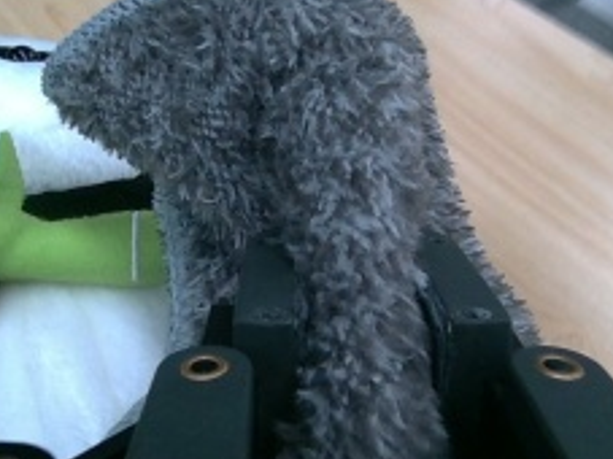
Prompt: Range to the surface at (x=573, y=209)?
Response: Approximately 29.8 centimeters

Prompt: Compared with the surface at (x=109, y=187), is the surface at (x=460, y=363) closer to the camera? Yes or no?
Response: Yes

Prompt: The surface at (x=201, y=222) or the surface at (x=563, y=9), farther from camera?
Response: The surface at (x=563, y=9)

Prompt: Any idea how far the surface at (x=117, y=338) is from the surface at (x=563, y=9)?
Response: Approximately 163.0 centimeters

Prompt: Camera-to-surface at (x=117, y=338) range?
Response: Approximately 11.7 centimeters

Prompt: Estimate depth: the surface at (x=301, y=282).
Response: Approximately 8.7 centimeters

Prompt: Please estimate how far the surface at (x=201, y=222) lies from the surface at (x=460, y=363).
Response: Approximately 5.6 centimeters

